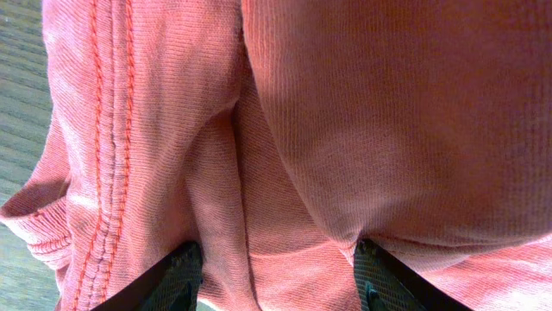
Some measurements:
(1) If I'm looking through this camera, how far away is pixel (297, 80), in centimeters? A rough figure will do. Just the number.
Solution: 7
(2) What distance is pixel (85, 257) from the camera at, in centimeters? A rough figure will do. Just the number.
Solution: 8
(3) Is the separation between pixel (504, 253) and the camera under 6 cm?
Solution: No
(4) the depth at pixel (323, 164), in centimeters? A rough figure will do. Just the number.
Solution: 8
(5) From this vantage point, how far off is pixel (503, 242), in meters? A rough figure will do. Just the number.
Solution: 0.08
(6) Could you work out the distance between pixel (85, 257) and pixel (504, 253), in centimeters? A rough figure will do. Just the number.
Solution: 13
